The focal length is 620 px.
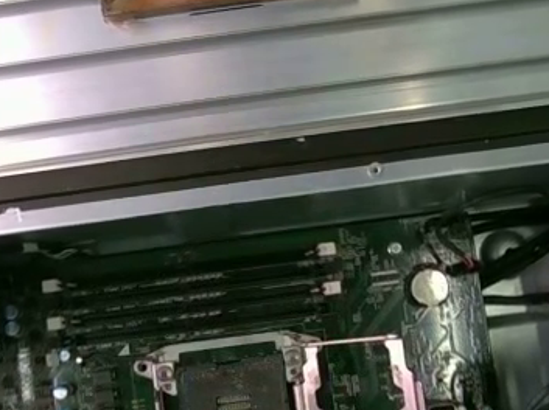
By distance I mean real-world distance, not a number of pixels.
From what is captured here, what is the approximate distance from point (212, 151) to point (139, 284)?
0.518 ft

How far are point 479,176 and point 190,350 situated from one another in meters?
0.184

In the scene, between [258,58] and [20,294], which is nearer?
[20,294]

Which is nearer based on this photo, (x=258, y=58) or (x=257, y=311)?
(x=257, y=311)

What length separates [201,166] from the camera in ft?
0.640

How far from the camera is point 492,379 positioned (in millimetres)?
334

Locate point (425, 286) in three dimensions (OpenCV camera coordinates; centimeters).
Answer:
(8.1, 4.5, 33.9)

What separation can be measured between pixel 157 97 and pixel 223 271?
11.3 cm

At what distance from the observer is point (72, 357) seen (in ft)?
1.058

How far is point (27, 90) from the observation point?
14.40 inches

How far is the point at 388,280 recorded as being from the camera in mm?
343

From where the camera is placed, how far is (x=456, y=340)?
0.339 m

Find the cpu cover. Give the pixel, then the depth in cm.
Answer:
(361,399), 33.0 cm

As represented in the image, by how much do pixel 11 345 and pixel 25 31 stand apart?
18.7cm

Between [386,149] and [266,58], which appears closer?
[386,149]

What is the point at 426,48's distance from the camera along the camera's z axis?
1.262 ft

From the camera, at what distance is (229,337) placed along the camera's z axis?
1.083 ft

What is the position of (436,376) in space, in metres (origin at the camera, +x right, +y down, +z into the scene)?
(0.088, 0.094, 0.334)
